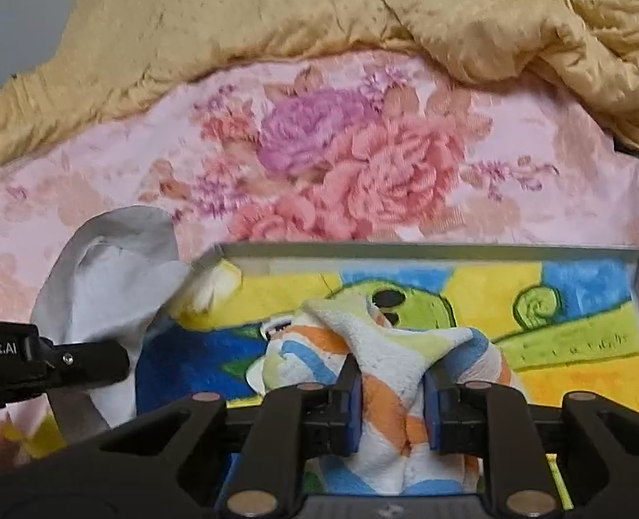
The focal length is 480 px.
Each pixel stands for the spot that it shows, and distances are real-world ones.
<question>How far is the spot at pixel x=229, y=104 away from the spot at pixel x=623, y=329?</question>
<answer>47.6 centimeters.</answer>
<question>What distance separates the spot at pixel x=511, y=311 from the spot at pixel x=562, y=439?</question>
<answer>24.5 centimeters.</answer>
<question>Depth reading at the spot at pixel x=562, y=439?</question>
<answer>8.1 centimeters.</answer>
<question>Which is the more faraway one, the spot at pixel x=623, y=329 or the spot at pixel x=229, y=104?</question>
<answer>The spot at pixel x=229, y=104.</answer>
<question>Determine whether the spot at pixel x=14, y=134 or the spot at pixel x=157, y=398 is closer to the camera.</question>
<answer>The spot at pixel x=157, y=398.</answer>
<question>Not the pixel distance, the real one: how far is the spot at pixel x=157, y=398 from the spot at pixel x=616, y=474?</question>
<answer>28.5 centimeters.</answer>
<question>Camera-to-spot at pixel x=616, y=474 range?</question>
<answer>5.4 centimeters.</answer>
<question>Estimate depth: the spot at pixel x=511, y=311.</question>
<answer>31.0 centimeters.</answer>
